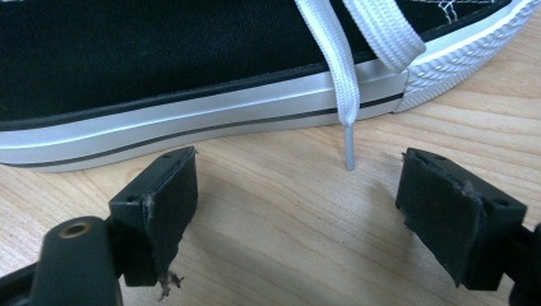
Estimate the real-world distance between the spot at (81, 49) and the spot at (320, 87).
That's roughly 7.4 cm.
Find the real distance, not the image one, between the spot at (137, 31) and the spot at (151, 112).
Around 2.5 cm.
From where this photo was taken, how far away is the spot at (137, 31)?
7.9 cm from the camera.
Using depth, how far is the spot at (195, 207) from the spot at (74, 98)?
Roughly 5.1 cm.
